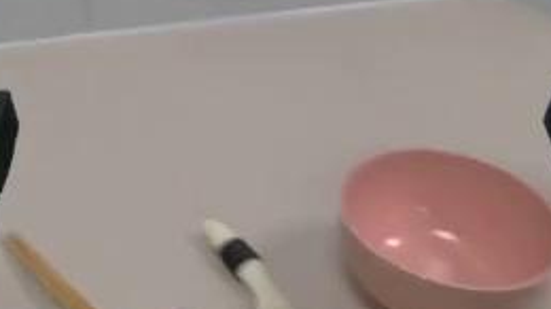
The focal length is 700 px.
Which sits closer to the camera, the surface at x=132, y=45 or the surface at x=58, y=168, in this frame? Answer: surface at x=58, y=168
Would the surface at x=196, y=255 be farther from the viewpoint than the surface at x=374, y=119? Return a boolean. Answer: false
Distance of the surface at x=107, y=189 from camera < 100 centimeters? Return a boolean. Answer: true
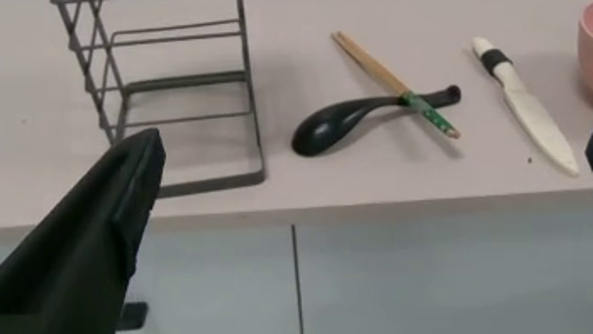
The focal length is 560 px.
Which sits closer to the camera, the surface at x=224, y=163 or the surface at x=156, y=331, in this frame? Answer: surface at x=224, y=163
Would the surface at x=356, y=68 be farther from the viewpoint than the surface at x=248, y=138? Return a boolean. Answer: true
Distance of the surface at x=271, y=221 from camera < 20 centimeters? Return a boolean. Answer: false
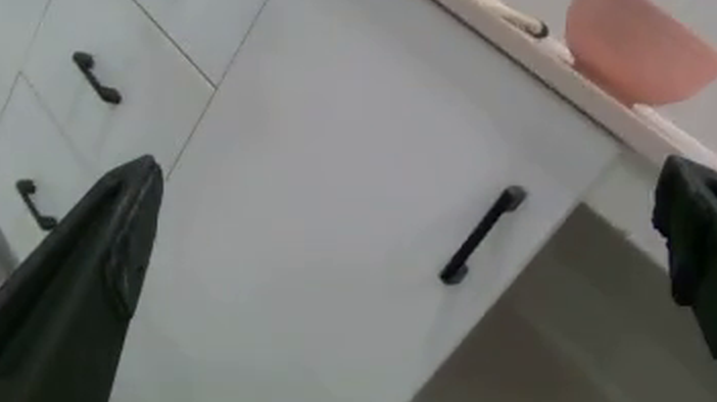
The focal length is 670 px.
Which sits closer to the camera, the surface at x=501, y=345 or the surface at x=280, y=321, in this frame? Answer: surface at x=280, y=321
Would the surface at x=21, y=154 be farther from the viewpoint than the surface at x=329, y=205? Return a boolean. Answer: true
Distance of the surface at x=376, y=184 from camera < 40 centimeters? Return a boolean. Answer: false
